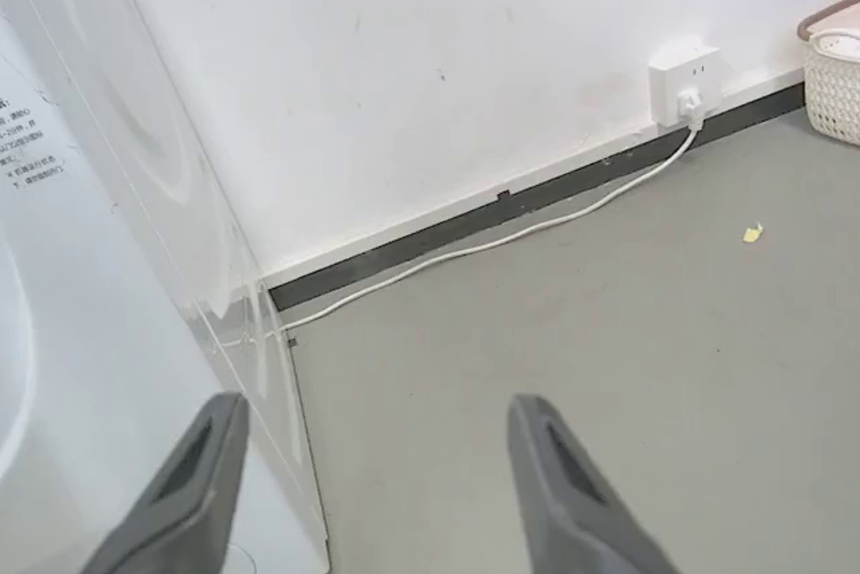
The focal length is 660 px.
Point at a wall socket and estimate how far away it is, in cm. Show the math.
Location: (686, 64)
Endpoints: (650, 82), (721, 82)
Size in pixels = 721 - 650 = 71 px
Physical size ≈ 10.5 cm
Distance from the camera = focal length * physical size / size in pixels = 660 * 10.5 / 71 = 97.6 cm
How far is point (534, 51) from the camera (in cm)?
91.0
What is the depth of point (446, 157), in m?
0.974
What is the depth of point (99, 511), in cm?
51.9
